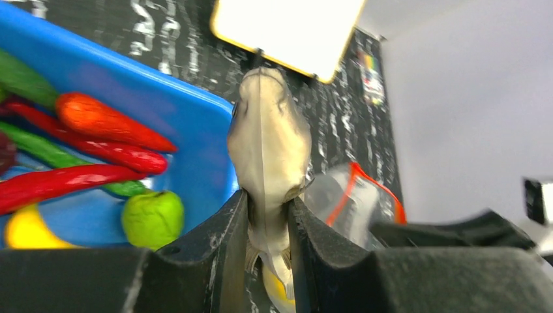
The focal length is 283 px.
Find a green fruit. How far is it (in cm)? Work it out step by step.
Pixel: (151, 218)
Endpoints: (121, 218), (183, 222)
Size in pixels = √((183 - 121)² + (222 - 218)²) = 62 px
Real size ≈ 6.5 cm
Depth = focal length × real size / size in pixels = 283 × 6.5 / 62 = 29.7 cm
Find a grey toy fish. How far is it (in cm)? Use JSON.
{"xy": [268, 146], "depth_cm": 11.8}
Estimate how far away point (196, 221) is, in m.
0.32
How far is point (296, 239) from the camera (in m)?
0.08
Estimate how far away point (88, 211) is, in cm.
31.3
